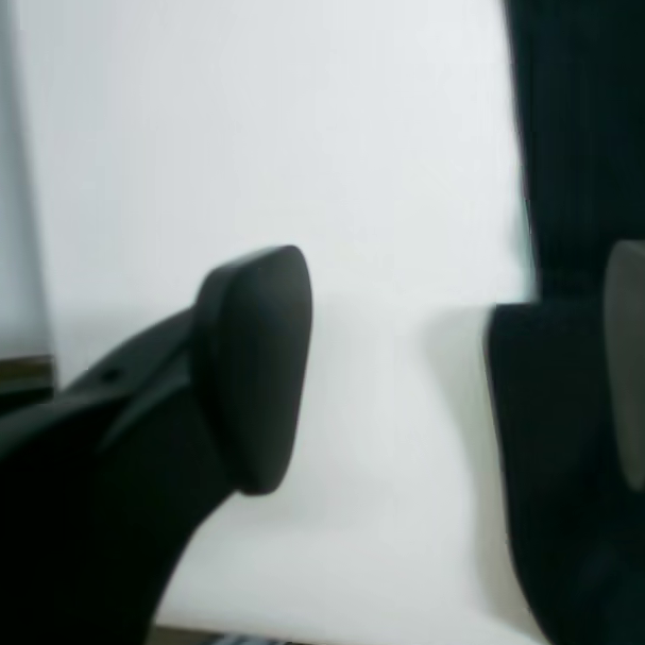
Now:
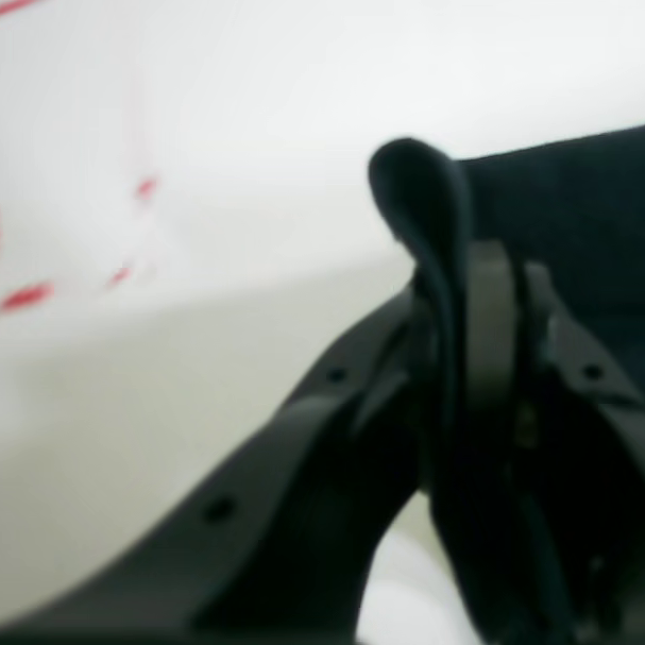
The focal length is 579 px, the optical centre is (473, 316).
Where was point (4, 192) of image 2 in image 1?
out of view
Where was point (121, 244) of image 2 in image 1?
out of view
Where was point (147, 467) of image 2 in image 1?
[356, 9]
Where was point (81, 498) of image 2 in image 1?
[303, 39]
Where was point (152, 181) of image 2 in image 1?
out of view
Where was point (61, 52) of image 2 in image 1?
out of view
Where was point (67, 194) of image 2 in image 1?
out of view
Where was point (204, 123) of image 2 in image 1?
out of view
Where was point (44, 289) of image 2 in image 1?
out of view
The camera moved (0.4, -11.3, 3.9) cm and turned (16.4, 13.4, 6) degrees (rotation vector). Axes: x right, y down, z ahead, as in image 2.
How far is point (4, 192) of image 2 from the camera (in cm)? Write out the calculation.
Same point in image 1: out of view, so can't triangulate
Estimated depth ≈ 27.6 cm
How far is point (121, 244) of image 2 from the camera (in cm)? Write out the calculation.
Same point in image 1: out of view, so can't triangulate
Estimated depth ≈ 25.7 cm
